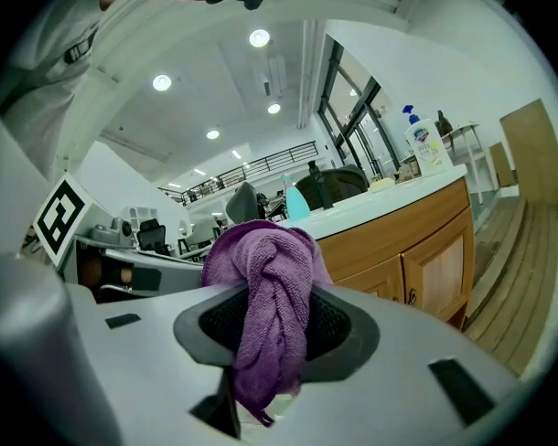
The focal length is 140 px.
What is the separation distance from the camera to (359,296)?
68 mm

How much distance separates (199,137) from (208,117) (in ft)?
3.946

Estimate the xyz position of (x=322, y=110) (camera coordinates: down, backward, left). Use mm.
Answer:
(-4590, -4431, -1787)

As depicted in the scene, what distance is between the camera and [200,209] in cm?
629.2

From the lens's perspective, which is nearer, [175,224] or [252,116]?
[175,224]

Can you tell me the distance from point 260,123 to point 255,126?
24.5 centimetres

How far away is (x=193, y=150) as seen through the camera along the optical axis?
5.397 metres

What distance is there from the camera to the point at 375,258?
0.624ft

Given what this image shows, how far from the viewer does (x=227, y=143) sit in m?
5.533

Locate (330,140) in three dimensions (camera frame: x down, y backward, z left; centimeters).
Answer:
(-332.9, -479.5, -210.2)

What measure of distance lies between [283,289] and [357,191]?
2.866ft

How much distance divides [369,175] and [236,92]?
5.306 metres

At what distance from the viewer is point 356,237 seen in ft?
0.626

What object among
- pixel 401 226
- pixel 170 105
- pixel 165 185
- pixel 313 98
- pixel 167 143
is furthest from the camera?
pixel 165 185

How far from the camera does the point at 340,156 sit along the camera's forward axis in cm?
483.2

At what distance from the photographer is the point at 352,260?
7.62 inches

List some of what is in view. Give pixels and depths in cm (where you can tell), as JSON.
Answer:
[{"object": "soap bottle", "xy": [421, 141]}, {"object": "purple cloth", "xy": [264, 300], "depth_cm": 7.7}, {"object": "wooden cabinet doors", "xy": [419, 260]}]
